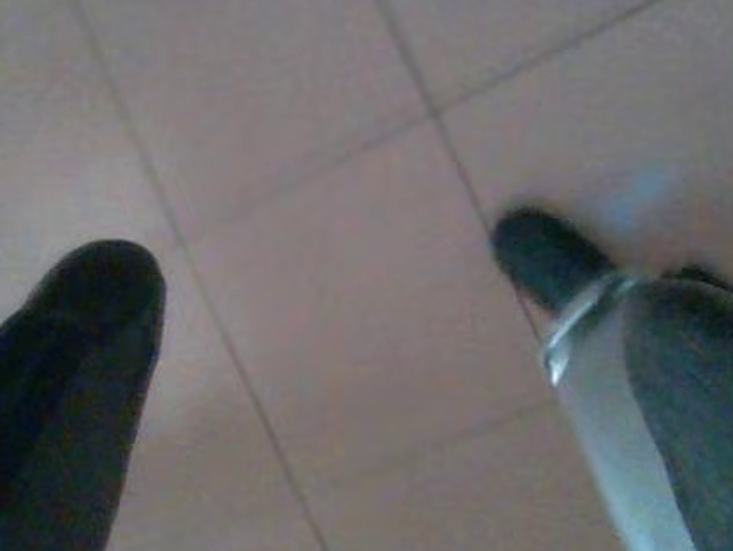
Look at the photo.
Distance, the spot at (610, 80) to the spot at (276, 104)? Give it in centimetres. approximately 30.2 cm
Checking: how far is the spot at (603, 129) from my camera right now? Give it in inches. approximately 24.0 in
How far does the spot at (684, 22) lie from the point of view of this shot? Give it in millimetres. approximately 578 mm
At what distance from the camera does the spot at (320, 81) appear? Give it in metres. approximately 0.664 m
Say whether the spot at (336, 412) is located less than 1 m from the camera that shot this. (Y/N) Y
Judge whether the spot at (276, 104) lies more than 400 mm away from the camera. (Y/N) Y
